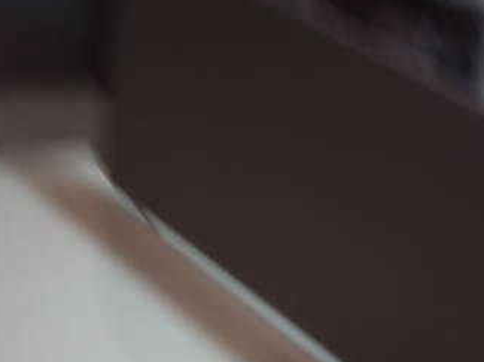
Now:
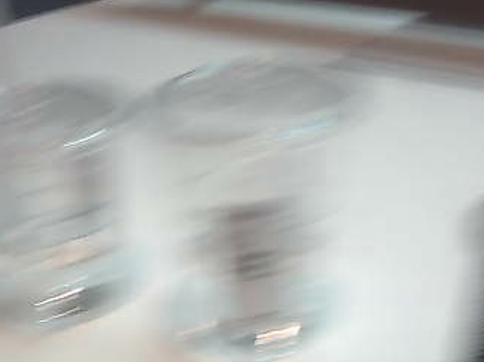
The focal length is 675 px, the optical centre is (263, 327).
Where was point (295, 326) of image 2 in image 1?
out of view
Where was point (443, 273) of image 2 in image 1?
out of view
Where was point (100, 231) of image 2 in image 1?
out of view
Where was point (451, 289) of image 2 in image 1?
out of view
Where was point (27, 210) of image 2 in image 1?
out of view
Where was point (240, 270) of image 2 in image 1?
out of view
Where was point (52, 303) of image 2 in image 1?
out of view
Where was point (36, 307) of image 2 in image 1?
out of view
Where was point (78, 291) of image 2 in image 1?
out of view
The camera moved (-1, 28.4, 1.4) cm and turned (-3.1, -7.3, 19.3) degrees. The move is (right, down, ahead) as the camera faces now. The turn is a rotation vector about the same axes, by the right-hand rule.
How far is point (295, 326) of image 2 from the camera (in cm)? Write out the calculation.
Same point in image 1: out of view, so can't triangulate
Estimated depth ≈ 33.7 cm
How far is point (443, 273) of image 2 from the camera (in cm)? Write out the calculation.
Same point in image 1: out of view, so can't triangulate
Estimated depth ≈ 39.5 cm
